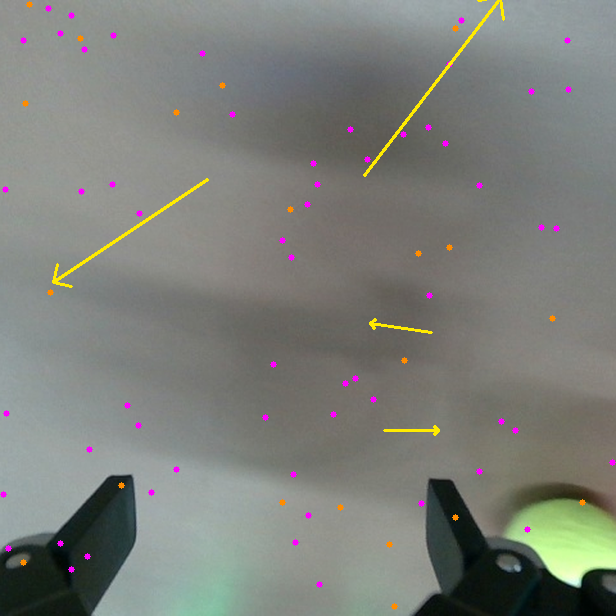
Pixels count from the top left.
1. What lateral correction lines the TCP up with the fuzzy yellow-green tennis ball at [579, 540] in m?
0.139 meters right.
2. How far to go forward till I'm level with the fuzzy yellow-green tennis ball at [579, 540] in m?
0.068 meters.
